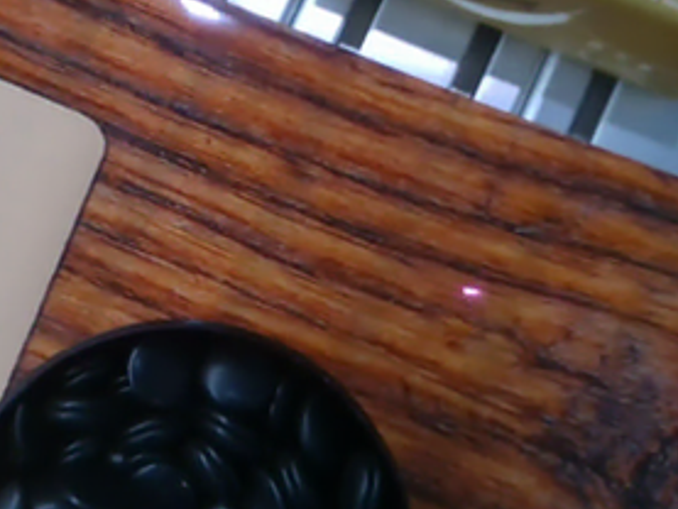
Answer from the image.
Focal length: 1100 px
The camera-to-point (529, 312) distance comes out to 35.8 cm.
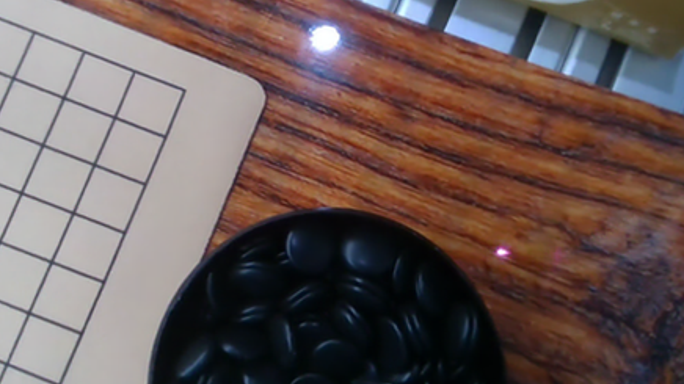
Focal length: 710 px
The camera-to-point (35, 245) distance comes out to 29.7 cm.
